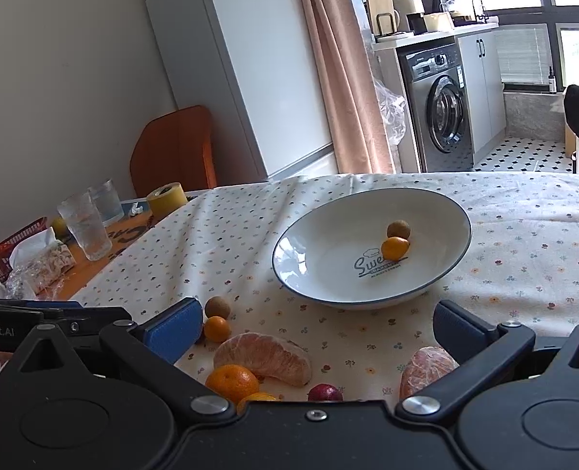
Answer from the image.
The estimated depth of the orange chair @ x=175, y=151 from the camera is 133cm.
Relative to the camera, the mandarin @ x=231, y=381 sits at a depth of 25cm.
The distance between the camera and pixel x=306, y=210 comes out to 54cm.
Between the yellow tape roll @ x=167, y=197 and the white plate @ x=305, y=273, the greater distance from the camera belongs to the yellow tape roll.
